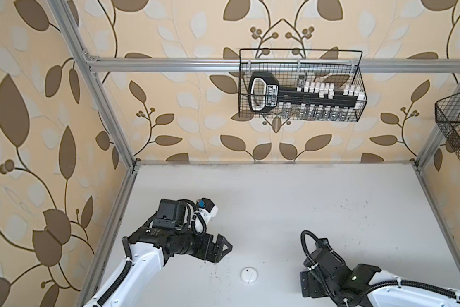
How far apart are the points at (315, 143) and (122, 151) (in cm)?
75.8
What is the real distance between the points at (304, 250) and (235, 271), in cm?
32.9
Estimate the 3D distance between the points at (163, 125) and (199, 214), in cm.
53.2
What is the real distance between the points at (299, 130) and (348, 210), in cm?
34.3
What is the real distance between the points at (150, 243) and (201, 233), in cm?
16.9
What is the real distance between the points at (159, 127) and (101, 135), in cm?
20.0
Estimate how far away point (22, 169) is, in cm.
71.2
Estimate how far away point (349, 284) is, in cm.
61.2
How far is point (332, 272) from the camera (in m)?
0.662
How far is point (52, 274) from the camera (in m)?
0.813
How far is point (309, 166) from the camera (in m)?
1.229
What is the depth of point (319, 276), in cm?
67.5
